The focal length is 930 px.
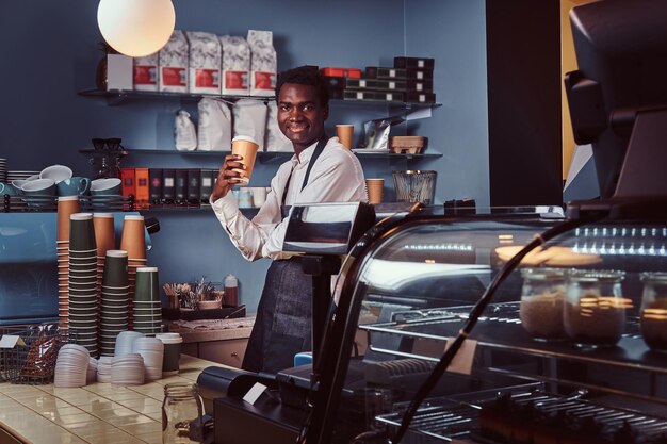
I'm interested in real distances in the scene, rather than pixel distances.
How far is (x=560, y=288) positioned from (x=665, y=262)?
26 cm

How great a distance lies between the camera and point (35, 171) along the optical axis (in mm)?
5090

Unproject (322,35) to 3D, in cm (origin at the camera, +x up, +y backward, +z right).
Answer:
(131, -655, -8)

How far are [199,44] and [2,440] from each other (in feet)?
11.8

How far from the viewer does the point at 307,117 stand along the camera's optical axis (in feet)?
12.3

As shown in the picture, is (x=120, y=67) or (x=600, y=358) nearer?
(x=600, y=358)

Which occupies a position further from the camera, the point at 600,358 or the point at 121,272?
the point at 121,272

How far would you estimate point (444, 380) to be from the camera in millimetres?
1516

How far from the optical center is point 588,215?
134 centimetres

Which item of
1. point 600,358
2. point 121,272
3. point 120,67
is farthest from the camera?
point 120,67

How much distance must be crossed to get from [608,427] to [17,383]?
2.27 metres

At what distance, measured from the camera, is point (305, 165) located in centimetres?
382

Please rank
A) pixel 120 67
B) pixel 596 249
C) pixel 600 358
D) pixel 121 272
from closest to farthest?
pixel 600 358
pixel 596 249
pixel 121 272
pixel 120 67

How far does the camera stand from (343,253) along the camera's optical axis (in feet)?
5.34

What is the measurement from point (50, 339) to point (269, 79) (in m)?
3.05

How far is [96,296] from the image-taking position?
132 inches

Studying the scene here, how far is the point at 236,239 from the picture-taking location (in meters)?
3.80

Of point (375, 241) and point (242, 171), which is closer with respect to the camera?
point (375, 241)

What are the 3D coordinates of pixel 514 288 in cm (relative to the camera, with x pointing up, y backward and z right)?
(-10, -148, 29)

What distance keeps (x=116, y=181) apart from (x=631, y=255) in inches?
129

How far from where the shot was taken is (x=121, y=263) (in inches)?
132

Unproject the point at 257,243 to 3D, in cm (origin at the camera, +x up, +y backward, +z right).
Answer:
(-9, -380, -31)

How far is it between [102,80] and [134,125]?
440mm
